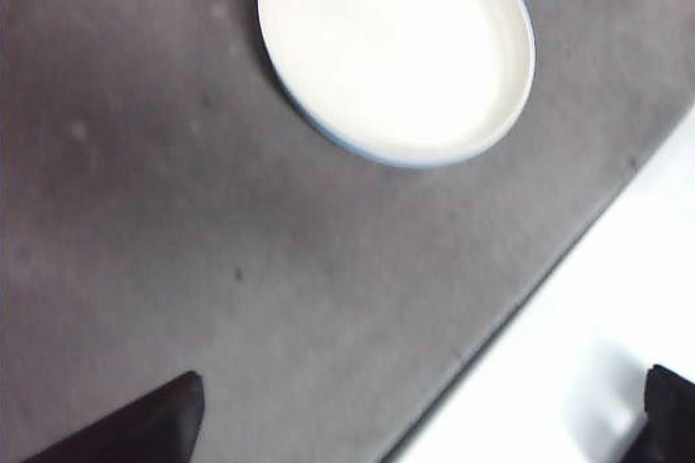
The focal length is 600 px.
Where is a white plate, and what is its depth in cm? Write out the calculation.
Location: (396, 40)
Edge pixels: (265, 46), (533, 46)
Size in the image = 533 - 265 = 268 px
Physical size: about 19.7 cm
Distance from the camera = focal length * physical size / size in the image = 600 * 19.7 / 268 = 44.1 cm
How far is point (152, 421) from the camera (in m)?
0.101
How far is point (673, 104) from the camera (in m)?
0.513
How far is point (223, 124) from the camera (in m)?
0.406
